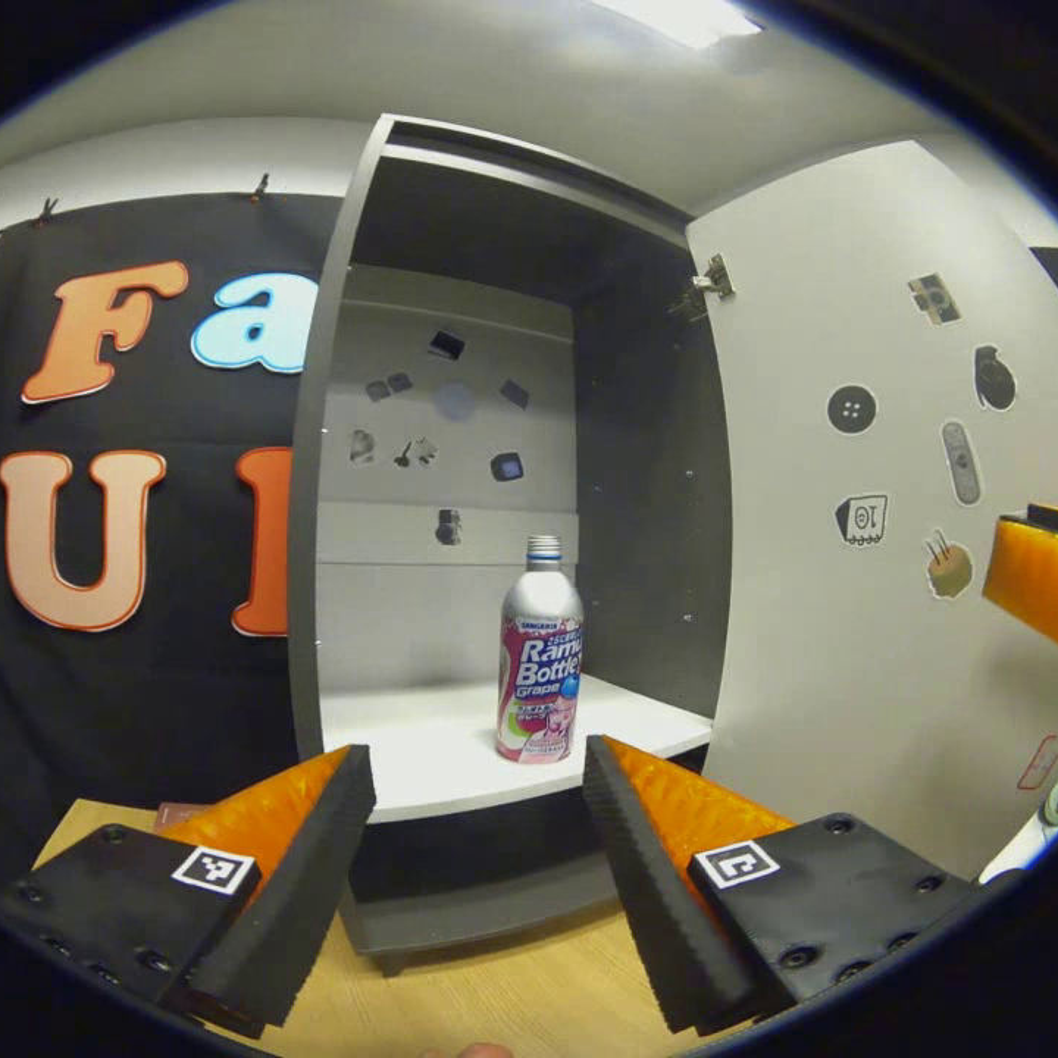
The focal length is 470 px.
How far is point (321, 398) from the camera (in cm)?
22.4
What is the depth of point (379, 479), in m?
0.543
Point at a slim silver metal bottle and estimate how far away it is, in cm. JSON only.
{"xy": [540, 654], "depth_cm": 32.7}
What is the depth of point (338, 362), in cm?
52.2
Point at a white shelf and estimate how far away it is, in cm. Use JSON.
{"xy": [431, 742], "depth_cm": 38.3}
